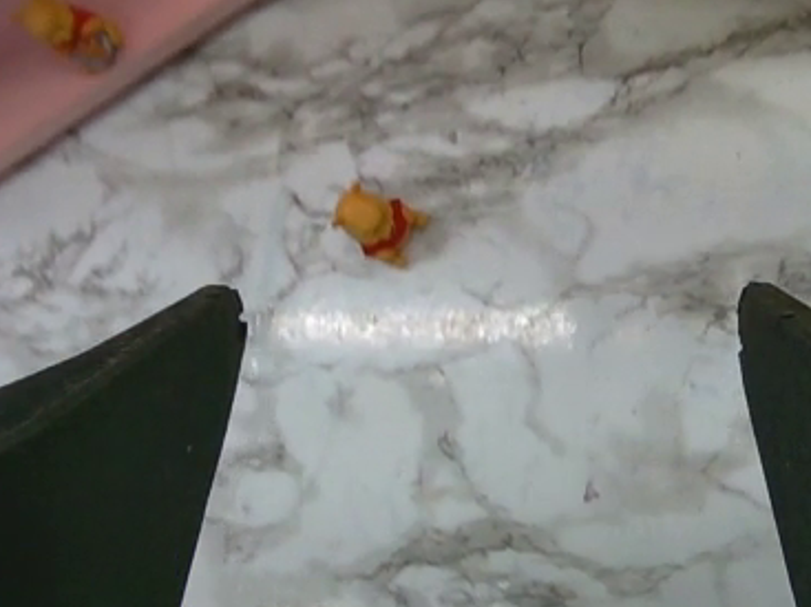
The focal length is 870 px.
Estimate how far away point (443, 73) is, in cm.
45.4
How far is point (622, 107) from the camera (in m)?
0.420
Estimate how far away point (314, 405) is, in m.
0.426
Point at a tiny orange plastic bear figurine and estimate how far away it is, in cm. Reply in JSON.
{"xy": [374, 221], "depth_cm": 39.4}
